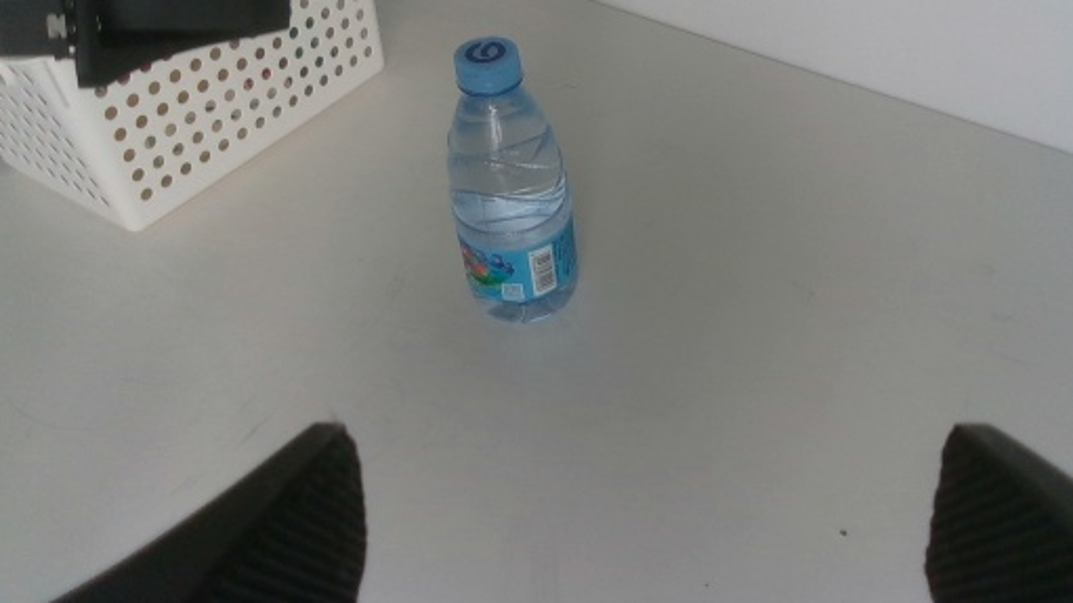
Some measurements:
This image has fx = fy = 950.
Query: Which has more distance from the camera: the dustbin located at (202, 97) or the bottle located at (513, 192)?
Result: the dustbin
Query: To pick up the bottle located at (513, 192), how wide is it across, in metres? No need to be exact.
Result: 0.06 m
